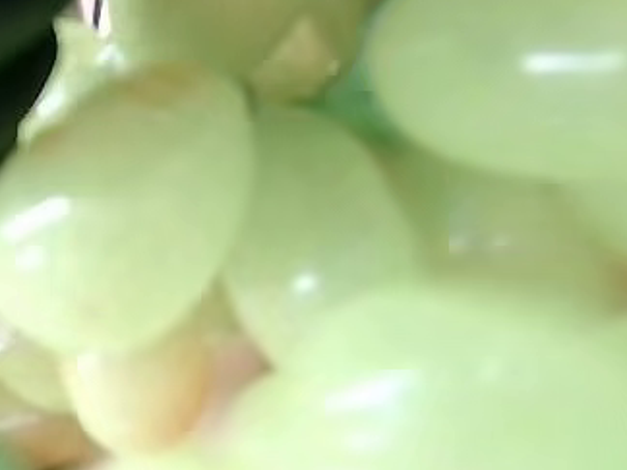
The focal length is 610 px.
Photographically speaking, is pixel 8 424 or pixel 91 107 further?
pixel 8 424

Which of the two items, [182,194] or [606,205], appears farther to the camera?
[606,205]

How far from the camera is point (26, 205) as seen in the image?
0.063 m

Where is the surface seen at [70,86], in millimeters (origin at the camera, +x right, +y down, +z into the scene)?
(-39, -25, 95)

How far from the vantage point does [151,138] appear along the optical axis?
6.8 cm

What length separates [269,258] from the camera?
0.089m

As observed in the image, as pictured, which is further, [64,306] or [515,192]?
[515,192]

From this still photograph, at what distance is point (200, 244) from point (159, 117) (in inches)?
0.67

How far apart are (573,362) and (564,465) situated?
14mm

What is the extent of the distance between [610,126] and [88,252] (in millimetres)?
68

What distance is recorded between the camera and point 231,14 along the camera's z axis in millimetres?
81

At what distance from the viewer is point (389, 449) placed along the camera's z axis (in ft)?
0.303

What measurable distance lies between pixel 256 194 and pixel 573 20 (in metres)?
0.044

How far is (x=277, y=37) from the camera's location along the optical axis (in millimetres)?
87

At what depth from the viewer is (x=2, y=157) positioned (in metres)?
0.062

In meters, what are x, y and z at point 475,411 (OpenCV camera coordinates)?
(0.022, 0.025, 0.093)

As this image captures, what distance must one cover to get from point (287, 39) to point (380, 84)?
0.58 inches

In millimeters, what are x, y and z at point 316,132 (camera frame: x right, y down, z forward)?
(0, -15, 90)

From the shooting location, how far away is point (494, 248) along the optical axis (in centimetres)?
9.8

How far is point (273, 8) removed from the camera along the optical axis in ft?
0.270

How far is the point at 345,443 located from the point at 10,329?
0.167 feet
